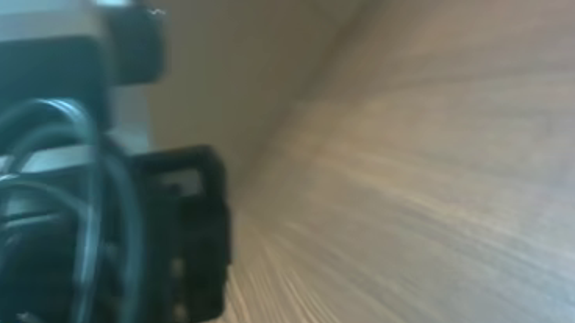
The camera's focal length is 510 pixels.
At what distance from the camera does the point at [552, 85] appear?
Roughly 408 mm from the viewpoint.
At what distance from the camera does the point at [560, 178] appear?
Roughly 345 mm from the viewpoint.
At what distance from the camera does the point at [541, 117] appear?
Roughly 395 mm from the viewpoint.
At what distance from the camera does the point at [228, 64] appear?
Roughly 935 mm from the viewpoint.
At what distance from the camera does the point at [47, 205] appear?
Roughly 140 mm from the viewpoint.
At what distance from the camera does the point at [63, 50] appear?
Roughly 119 mm from the viewpoint.
